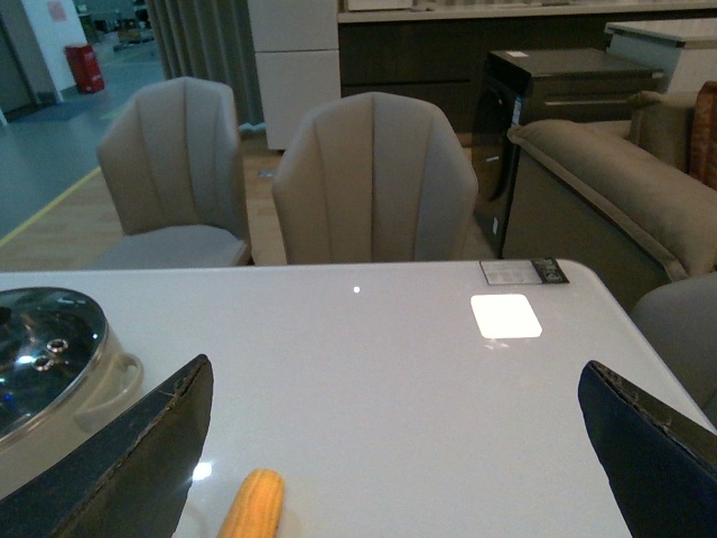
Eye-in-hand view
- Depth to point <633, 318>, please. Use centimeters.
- 68.5 centimeters
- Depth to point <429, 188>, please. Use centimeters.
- 103.9 centimeters
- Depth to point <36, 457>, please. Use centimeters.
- 34.8 centimeters
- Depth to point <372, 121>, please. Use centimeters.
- 102.7 centimeters
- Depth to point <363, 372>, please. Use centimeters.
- 59.3 centimeters
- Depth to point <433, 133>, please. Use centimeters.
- 100.5 centimeters
